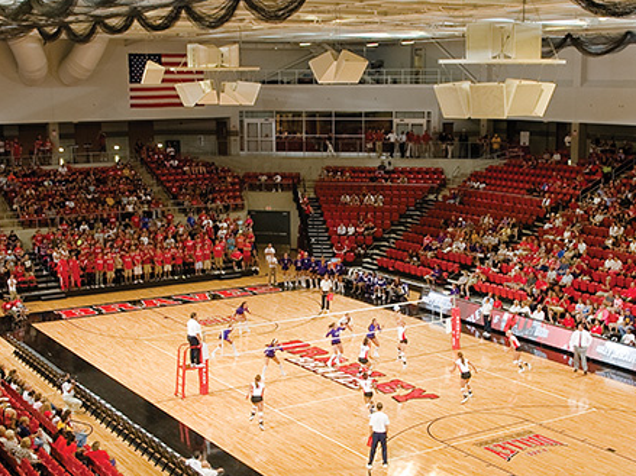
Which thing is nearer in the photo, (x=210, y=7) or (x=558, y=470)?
(x=210, y=7)

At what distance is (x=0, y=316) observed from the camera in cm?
2866

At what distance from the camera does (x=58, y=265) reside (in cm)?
3172

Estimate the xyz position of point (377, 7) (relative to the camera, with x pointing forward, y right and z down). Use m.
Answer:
(21.52, 1.21, -4.55)

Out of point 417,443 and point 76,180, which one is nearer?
point 417,443

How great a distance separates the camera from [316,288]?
32.8 metres

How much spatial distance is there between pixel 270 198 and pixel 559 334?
17.5m

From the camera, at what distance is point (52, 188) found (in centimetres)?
3817

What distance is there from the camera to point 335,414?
65.2 feet

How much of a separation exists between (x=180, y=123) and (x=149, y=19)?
99.5 ft

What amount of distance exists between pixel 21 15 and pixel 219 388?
27.1 ft

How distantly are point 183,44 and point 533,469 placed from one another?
86.6 ft

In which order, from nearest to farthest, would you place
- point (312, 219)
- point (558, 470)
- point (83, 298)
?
point (558, 470)
point (83, 298)
point (312, 219)

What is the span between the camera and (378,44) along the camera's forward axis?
41547mm

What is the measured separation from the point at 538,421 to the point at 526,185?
700 inches

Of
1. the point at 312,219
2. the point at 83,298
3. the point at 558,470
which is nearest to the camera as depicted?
the point at 558,470

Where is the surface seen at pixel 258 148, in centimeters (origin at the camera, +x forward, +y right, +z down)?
(4365, -238, -358)

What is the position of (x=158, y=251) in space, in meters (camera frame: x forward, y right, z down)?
(33.86, -5.03, 0.47)

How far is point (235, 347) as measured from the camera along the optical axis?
25.0 meters

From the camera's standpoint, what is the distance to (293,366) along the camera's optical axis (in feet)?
76.8

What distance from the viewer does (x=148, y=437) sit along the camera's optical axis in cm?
1829

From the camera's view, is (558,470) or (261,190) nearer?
(558,470)

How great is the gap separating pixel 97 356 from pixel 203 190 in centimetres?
1619
